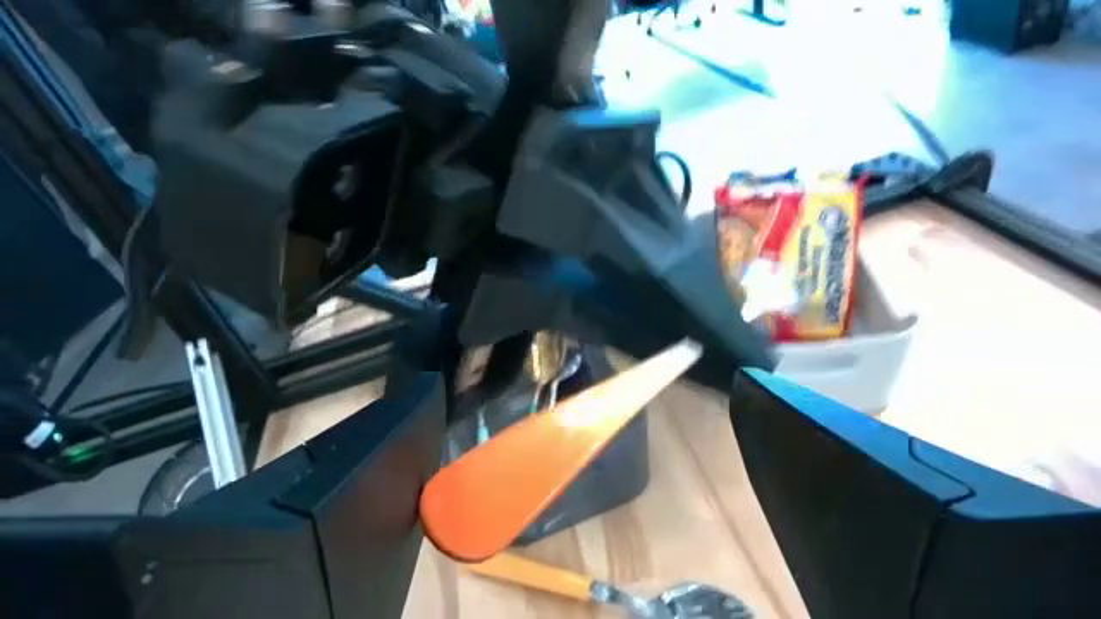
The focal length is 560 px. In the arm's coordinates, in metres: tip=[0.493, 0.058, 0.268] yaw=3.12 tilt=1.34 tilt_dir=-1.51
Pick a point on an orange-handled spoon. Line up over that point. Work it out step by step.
Orange-handled spoon: at (515, 468)
Going straight down, the gripper lands at: (601, 401)
Gap right in the picture ≈ -0.015 m
Gap up in the picture ≈ -0.017 m
Picture right, in the arm's axes = (cos(yaw), sin(yaw)) = (cos(3.12), sin(3.12)) = (-1.000, 0.022)
Picture up, in the arm's axes = (-sin(yaw), cos(yaw)) = (-0.022, -1.000)
Move = gap right × picture right + gap up × picture up = -0.015 × (-1.000, 0.022) + (-0.017) × (-0.022, -1.000) = (0.015, 0.017) m
Goal = tip + move = (0.493, 0.058) + (0.015, 0.017) = (0.508, 0.075) m
Distance to move = √(0.015² + 0.017²) = 0.023 m
Lined up already (within 0.02 m)? 0.023 ≥ 0.02, so no
